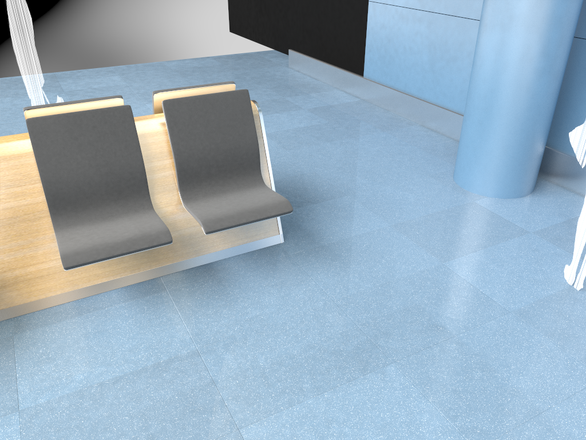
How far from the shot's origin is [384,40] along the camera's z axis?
530cm

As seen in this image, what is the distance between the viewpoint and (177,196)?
280 centimetres

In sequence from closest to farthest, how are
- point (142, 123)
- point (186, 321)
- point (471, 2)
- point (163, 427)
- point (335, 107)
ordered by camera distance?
point (163, 427), point (186, 321), point (142, 123), point (471, 2), point (335, 107)

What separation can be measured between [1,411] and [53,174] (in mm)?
1072

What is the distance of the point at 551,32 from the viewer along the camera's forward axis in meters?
3.09

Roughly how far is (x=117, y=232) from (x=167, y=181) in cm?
46

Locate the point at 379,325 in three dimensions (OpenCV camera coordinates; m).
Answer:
(0.42, 0.51, 2.46)

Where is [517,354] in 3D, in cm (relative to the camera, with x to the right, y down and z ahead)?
(101, 61, 230)

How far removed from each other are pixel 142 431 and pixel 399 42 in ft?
14.4

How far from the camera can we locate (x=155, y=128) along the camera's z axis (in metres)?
2.72

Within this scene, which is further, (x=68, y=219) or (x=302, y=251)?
(x=302, y=251)

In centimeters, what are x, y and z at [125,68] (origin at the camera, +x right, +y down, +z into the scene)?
(-236, -213, 715)

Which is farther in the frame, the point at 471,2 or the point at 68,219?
the point at 471,2

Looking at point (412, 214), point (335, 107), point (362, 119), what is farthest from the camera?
point (335, 107)

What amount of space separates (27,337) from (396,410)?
1.71 m

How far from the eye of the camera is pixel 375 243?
3118mm

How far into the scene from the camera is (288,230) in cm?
325

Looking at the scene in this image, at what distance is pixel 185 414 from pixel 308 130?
3.38 m

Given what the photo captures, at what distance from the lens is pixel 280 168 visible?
411 centimetres

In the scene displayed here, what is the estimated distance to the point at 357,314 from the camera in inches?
99.9

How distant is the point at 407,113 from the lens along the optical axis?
520 centimetres

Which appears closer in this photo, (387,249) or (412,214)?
(387,249)

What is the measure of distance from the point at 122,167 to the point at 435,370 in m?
1.80
